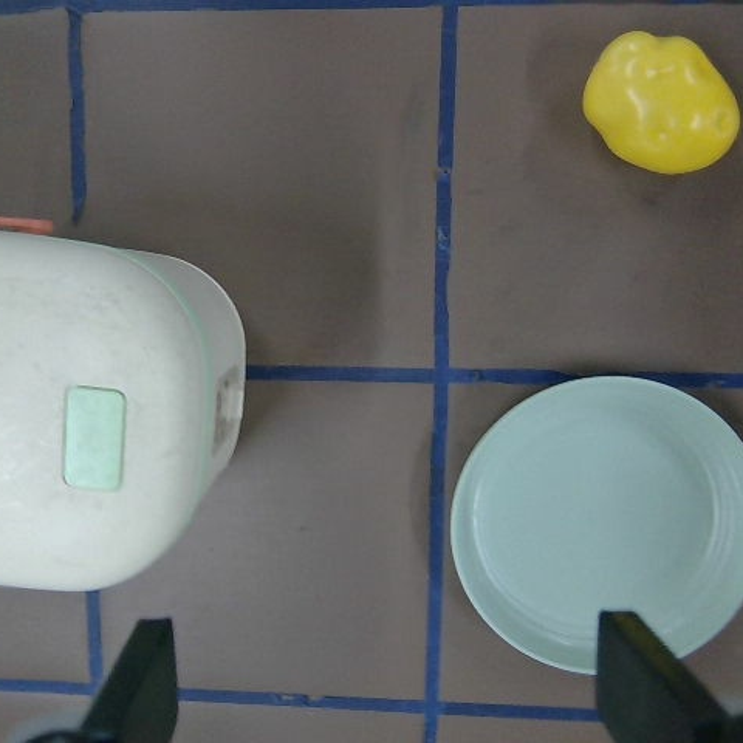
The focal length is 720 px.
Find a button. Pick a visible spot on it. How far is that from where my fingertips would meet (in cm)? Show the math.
Where the fingertips would meet: at (382, 635), depth ~ 16.0 cm
Button: at (96, 410), depth ~ 30.8 cm
Forward = object depth - fingertip depth = 30.8 - 16.0 = 14.8 cm
Right of the fingertips ~ -11.3 cm
Down from the fingertips ~ -4.1 cm
Distance = sqrt(forward**2 + right**2 + down**2) = sqrt(14.8**2 + (-11.3)**2 + (-4.1)**2) = 19.1 cm
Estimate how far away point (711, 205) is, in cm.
45.6
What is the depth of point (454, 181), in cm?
46.4
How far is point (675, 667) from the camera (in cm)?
12.2
